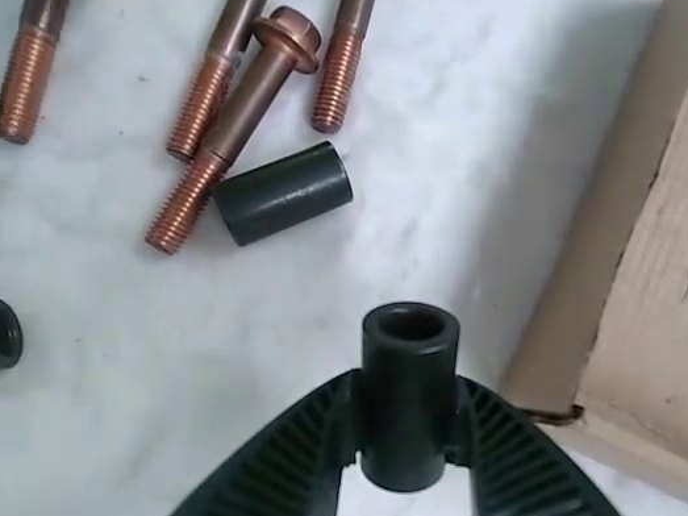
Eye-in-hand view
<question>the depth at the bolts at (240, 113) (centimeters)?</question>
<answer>~16.6 cm.</answer>
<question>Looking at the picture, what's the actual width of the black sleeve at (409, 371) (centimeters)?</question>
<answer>~2.4 cm.</answer>
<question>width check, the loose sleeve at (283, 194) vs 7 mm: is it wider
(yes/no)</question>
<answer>Yes.</answer>
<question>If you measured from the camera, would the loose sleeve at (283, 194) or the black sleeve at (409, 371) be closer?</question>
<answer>The black sleeve.</answer>
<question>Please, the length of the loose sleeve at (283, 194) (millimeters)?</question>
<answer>~36 mm.</answer>
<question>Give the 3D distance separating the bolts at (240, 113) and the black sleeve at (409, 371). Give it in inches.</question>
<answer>~3.9 in.</answer>
